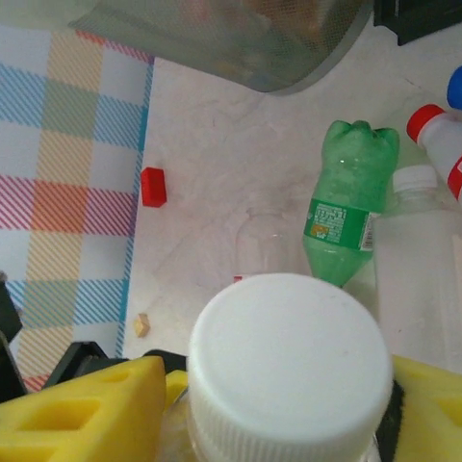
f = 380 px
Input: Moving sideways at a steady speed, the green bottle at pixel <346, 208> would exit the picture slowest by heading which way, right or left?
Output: Left
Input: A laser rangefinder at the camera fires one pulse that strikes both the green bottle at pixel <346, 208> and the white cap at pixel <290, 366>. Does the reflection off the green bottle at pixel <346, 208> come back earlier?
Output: No
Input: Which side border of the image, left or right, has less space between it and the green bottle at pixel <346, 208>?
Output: Right
